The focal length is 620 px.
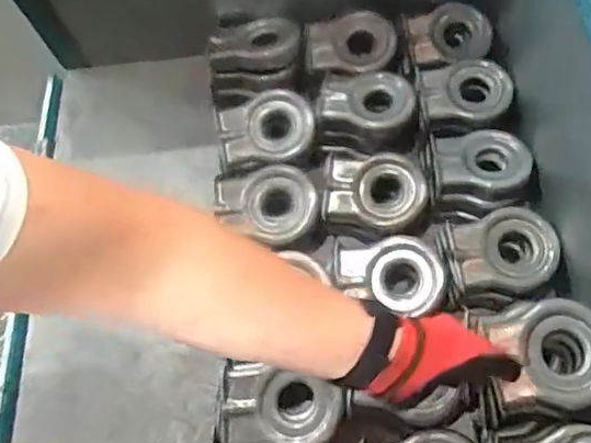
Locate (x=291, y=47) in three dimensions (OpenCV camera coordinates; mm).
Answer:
(-6, -237, 834)

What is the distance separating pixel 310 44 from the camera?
2.733 feet

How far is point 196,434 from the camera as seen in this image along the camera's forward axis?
739mm

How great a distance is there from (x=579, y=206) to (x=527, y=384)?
9.46 inches

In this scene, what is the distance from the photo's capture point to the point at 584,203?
0.677 m

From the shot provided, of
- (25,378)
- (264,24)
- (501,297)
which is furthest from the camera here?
(264,24)

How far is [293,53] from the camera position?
83.4 cm

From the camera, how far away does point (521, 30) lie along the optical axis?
799 mm

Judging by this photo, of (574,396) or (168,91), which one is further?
(168,91)

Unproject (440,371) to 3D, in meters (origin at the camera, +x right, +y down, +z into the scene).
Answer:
(0.111, 0.113, 0.474)

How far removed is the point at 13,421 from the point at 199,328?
0.463 meters

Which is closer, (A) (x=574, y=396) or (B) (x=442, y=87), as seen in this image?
(A) (x=574, y=396)

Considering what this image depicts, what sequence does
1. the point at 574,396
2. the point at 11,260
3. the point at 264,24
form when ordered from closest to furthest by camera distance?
the point at 11,260
the point at 574,396
the point at 264,24

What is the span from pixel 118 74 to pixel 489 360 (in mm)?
683

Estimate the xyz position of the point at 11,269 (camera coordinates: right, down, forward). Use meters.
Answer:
(-0.136, 0.022, 0.326)

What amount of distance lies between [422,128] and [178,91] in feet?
1.216

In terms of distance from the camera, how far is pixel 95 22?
0.842 metres

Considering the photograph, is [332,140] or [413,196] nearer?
[413,196]

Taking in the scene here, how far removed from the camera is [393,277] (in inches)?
28.91

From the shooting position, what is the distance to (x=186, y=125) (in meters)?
0.912

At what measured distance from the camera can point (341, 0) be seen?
858 millimetres

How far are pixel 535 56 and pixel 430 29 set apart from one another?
15.7 centimetres

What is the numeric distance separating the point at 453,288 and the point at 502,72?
0.292m
